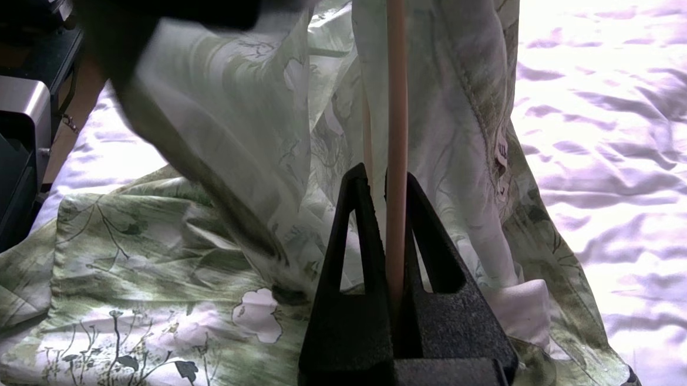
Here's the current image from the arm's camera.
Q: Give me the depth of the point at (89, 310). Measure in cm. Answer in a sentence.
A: The depth of the point at (89, 310) is 31.5cm.
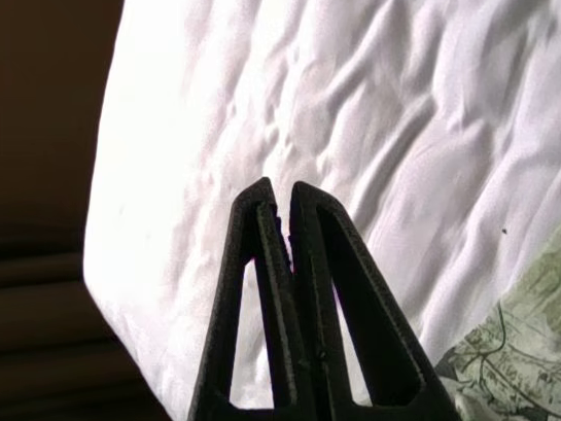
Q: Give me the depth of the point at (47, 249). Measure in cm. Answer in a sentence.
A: The depth of the point at (47, 249) is 149.6cm.
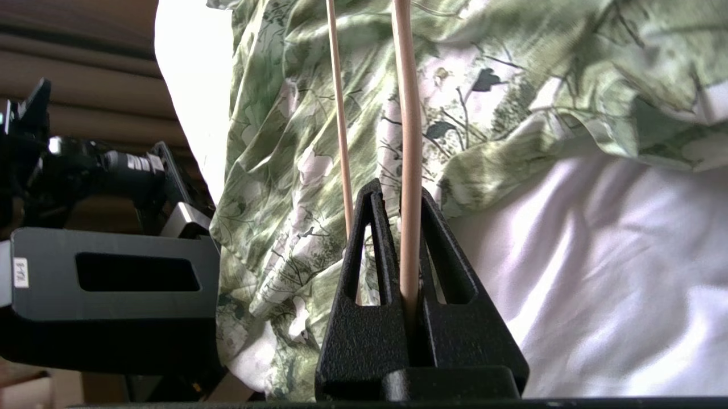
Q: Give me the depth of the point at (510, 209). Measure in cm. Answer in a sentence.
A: The depth of the point at (510, 209) is 21.4cm.
